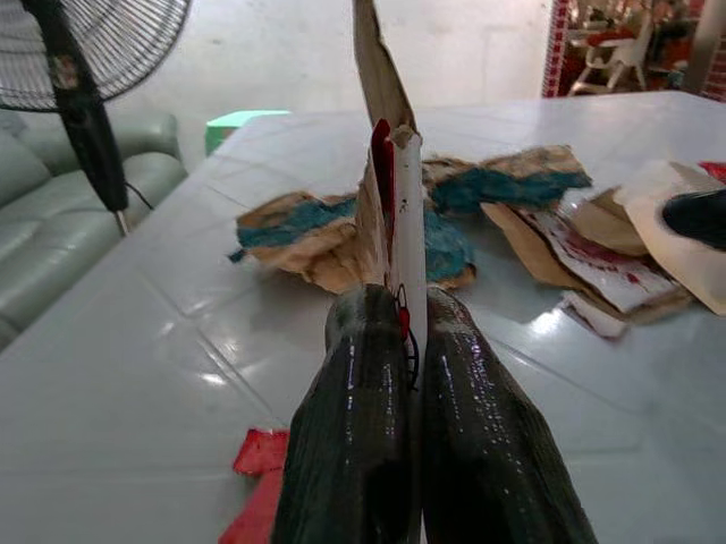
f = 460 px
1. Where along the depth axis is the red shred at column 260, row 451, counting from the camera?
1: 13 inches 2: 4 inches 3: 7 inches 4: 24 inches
3
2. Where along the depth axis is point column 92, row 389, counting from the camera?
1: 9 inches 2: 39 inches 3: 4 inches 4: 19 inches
1
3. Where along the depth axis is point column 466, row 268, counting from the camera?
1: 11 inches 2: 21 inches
1
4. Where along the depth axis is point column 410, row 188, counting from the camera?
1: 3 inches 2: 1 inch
1
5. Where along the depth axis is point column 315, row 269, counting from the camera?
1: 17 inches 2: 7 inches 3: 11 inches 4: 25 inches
3
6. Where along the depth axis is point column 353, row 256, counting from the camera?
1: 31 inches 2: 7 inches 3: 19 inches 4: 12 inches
4
